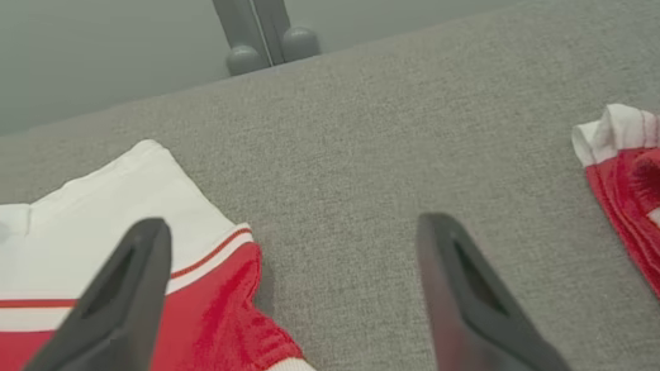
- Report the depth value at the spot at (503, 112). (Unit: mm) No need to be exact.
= 308
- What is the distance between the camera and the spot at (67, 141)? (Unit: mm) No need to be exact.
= 389
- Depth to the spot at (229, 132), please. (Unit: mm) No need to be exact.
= 347
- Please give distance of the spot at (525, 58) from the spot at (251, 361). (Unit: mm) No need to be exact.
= 224
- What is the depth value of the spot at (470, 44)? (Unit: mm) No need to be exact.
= 373
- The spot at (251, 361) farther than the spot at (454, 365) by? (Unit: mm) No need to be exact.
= 124
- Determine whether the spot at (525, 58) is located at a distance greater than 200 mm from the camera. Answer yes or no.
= Yes.
